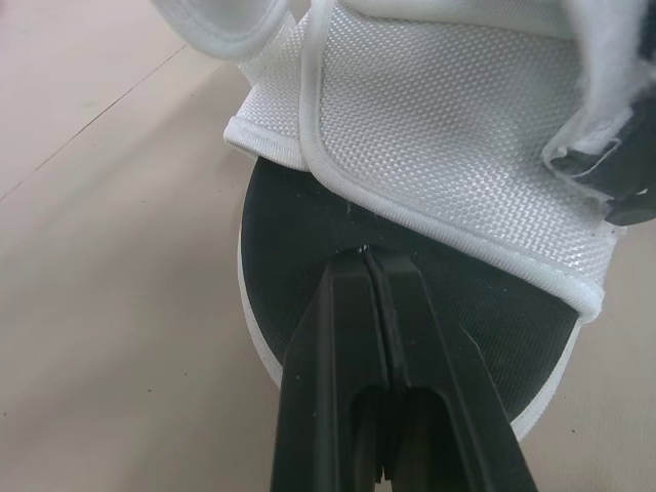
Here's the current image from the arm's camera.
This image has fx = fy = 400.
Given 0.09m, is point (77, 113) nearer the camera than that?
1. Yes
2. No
2
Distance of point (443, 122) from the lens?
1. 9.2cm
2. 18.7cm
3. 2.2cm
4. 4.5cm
1
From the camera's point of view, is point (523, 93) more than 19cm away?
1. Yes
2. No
2
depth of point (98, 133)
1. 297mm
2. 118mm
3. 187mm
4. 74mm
3
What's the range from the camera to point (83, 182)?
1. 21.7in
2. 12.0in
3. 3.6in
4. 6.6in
4
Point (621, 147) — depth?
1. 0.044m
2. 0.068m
2
